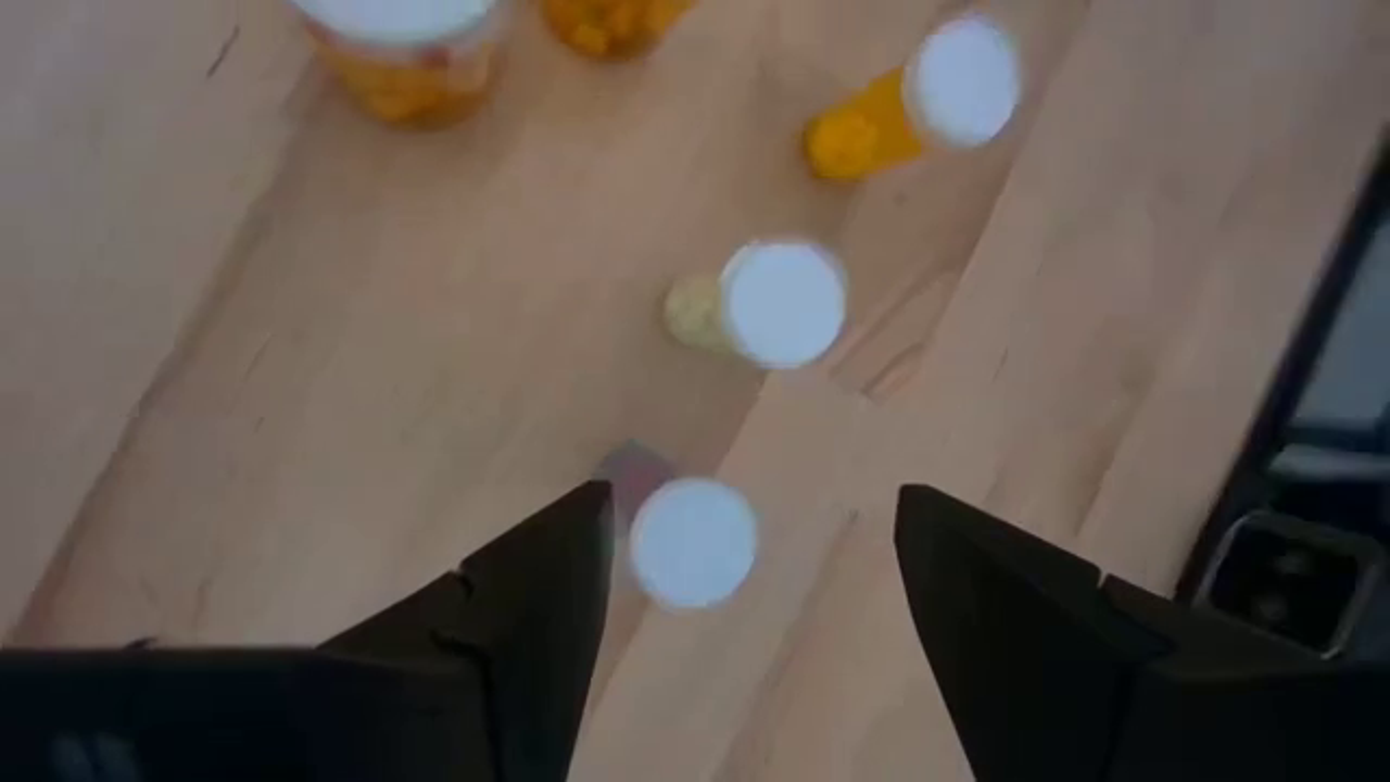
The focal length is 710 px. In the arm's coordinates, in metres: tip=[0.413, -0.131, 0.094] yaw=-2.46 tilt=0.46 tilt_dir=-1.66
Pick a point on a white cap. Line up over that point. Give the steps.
White cap: at (691, 552)
Where the gripper would land: (688, 485)
Gap right in the picture ≈ 0.001 m
Gap up in the picture ≈ -0.013 m
Picture right, in the arm's axes = (cos(yaw), sin(yaw)) = (cos(-2.46), sin(-2.46)) = (-0.777, -0.630)
Picture up, in the arm's axes = (-sin(yaw), cos(yaw)) = (0.630, -0.777)
Move = gap right * picture right + gap up * picture up = 0.001 * (-0.777, -0.630) + (-0.013) * (0.630, -0.777) = (-0.009, 0.009) m
Goal = tip + move = (0.413, -0.131) + (-0.009, 0.009) = (0.404, -0.122) m
Distance to move = sqrt((-0.009)^2 + 0.009^2) = 0.013 m
Lined up to begin with (within 0.02 m)? 0.013 < 0.02, so yes
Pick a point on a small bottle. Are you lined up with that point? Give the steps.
Small bottle: at (934, 107)
Where the gripper would land: (688, 485)
Gap right in the picture ≈ 0.054 m
Gap up in the picture ≈ 0.082 m
Picture right, in the arm's axes = (cos(yaw), sin(yaw)) = (cos(-2.46), sin(-2.46)) = (-0.777, -0.630)
Picture up, in the arm's axes = (-sin(yaw), cos(yaw)) = (0.630, -0.777)
Move = gap right * picture right + gap up * picture up = 0.054 * (-0.777, -0.630) + 0.082 * (0.630, -0.777) = (0.010, -0.098) m
Goal = tip + move = (0.413, -0.131) + (0.010, -0.098) = (0.423, -0.229) m
Distance to move = sqrt(0.010^2 + (-0.098)^2) = 0.099 m
Lined up (within 0.02 m)? 0.099 >= 0.02, so no
